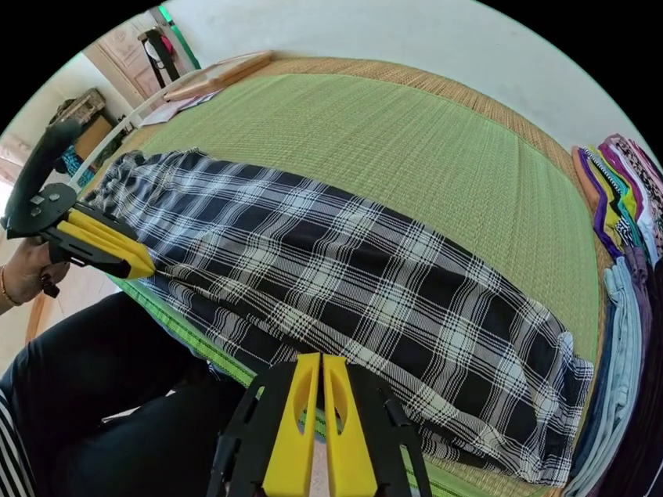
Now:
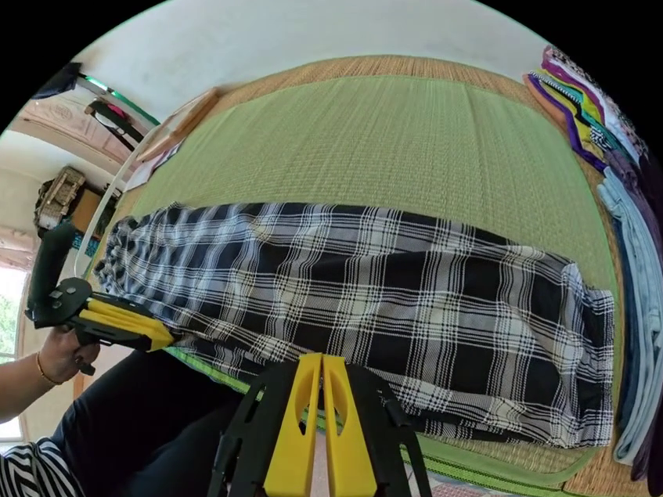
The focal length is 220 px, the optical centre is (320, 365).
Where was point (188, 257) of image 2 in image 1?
[199, 208]
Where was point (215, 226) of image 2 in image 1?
[239, 183]
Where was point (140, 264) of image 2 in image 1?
[136, 204]
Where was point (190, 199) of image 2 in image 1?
[213, 150]
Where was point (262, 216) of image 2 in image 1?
[301, 189]
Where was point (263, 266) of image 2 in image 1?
[292, 238]
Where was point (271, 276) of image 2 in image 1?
[300, 251]
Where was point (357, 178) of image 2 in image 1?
[404, 186]
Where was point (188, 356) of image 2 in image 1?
[172, 321]
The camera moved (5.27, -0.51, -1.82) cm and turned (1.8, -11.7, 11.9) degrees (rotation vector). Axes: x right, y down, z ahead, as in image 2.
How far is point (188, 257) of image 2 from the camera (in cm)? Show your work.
Match in image 1: (199, 208)
Lens distortion: too large to triangulate
Estimated depth ~ 28.3 cm
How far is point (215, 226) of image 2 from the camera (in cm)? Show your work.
Match in image 1: (239, 183)
Lens distortion: too large to triangulate
Estimated depth ~ 27.0 cm
